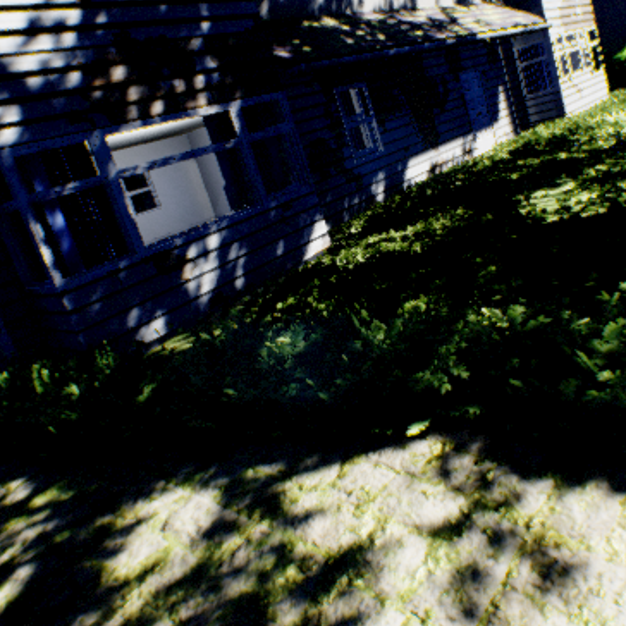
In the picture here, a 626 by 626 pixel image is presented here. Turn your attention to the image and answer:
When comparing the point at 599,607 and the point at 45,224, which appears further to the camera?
the point at 45,224

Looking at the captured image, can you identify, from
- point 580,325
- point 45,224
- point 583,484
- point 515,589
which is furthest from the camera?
point 45,224

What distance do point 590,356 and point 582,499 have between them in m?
0.94

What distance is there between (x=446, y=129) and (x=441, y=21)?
256 centimetres

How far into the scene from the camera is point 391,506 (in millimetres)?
3577

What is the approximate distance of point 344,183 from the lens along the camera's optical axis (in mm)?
10786

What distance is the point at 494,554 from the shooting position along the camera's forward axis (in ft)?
10.1

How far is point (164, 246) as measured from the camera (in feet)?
22.9

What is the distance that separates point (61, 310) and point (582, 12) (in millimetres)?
18303

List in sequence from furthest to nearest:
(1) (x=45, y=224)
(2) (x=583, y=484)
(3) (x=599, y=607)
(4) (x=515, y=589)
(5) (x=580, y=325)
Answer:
(1) (x=45, y=224) → (5) (x=580, y=325) → (2) (x=583, y=484) → (4) (x=515, y=589) → (3) (x=599, y=607)

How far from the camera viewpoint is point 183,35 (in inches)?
277

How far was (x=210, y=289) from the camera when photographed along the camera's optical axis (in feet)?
24.5

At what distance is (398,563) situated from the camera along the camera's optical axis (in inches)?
126

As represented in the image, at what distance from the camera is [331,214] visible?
1055cm

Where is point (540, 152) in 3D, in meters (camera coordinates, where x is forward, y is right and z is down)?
(11.82, 5.16, -3.67)

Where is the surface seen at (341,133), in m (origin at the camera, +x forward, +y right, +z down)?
(10.70, 0.58, -3.66)

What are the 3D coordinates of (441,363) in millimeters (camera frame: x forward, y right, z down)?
(4062, 944, 346)

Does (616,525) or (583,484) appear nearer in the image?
(616,525)

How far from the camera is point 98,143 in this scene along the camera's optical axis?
20.9 ft

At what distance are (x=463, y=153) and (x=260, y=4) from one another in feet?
22.1

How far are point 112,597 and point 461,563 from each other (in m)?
2.10

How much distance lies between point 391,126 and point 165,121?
247 inches
